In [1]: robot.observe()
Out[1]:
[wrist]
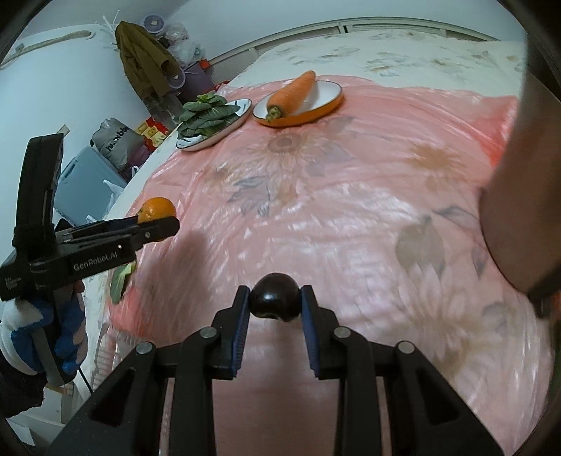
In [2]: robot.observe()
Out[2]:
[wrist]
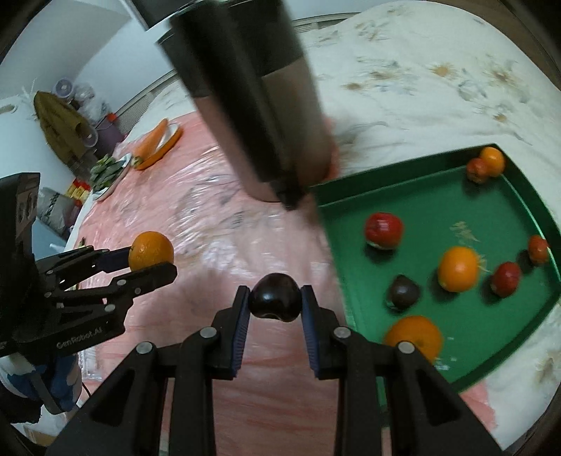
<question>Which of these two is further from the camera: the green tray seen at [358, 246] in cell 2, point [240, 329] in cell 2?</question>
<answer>The green tray seen at [358, 246] in cell 2.</answer>
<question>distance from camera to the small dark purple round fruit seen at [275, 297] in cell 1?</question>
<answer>About 4.2 in.</answer>
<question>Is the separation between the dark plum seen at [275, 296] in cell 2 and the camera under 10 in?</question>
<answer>Yes.</answer>
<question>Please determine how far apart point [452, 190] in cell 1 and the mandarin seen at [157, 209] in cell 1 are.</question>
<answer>About 11.4 in.</answer>
